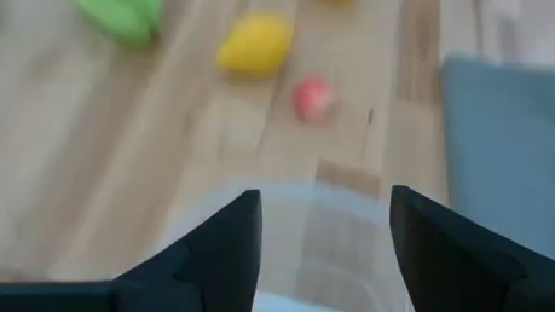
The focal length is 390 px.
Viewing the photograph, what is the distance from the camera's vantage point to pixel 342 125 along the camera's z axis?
0.29 m

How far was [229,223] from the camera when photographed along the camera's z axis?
0.08 metres

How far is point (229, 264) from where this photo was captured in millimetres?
71

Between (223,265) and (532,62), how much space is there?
39.4 centimetres

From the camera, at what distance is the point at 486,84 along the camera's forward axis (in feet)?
1.04

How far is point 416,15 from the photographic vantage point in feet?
1.18

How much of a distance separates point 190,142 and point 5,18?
0.18 meters

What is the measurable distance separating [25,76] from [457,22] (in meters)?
0.37

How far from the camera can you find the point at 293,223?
0.26 m

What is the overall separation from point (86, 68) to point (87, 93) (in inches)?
0.91

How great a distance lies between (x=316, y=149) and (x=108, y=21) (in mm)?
172

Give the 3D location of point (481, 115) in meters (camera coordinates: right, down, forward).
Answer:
(0.161, -0.032, 0.303)

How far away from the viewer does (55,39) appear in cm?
29.3

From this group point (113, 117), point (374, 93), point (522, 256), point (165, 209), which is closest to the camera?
point (522, 256)

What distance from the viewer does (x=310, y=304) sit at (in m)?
0.23

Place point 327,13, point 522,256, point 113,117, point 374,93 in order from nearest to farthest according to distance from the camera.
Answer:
point 522,256
point 113,117
point 374,93
point 327,13

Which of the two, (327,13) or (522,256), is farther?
(327,13)

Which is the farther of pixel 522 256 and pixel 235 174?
pixel 235 174

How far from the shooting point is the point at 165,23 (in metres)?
0.31

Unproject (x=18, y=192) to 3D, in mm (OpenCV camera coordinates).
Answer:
(-157, 22, 241)

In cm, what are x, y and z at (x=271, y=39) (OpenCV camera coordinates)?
(-0.4, -8.3, 27.6)

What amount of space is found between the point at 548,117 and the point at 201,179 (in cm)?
27.9

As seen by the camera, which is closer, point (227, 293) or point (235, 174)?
point (227, 293)
